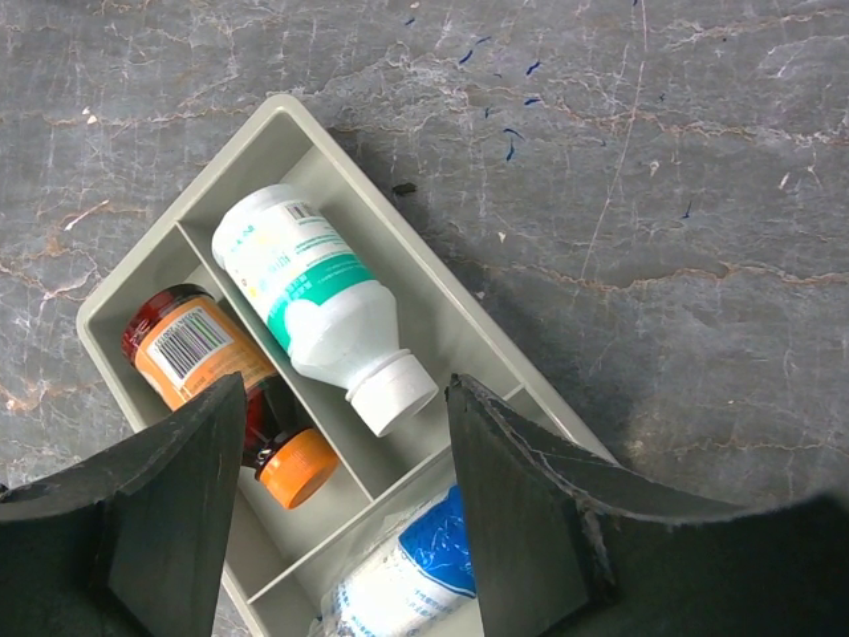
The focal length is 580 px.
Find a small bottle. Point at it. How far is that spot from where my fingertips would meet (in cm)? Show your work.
Where the fingertips would meet: at (345, 385), depth ≈ 15.0 cm
Small bottle: at (187, 345), depth ≈ 22.4 cm
Ahead = object depth - fingertip depth = 22.4 - 15.0 = 7.4 cm
Right of the fingertips ≈ -6.2 cm
Down from the fingertips ≈ -0.7 cm
Distance = √(ahead² + right² + down²) = √(7.4² + (-6.2)² + (-0.7)²) = 9.7 cm
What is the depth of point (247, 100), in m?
0.275
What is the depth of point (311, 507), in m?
0.243
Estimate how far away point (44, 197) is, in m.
0.325
